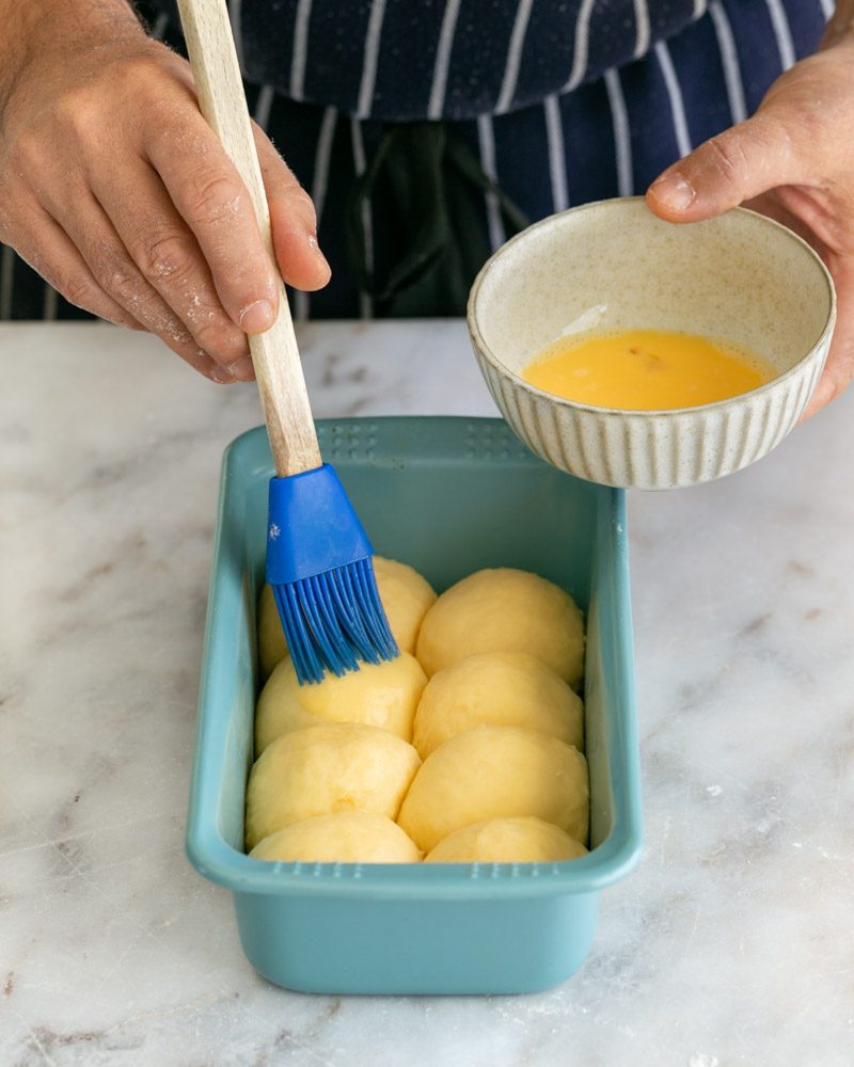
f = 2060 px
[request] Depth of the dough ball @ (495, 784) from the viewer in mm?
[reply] 686
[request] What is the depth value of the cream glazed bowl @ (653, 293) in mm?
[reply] 774
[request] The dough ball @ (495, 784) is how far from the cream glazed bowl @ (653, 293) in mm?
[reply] 205
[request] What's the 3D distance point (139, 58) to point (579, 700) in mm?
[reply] 274
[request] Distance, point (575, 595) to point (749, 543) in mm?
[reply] 87
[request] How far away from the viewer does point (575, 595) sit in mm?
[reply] 783
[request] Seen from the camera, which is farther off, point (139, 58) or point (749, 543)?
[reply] point (749, 543)
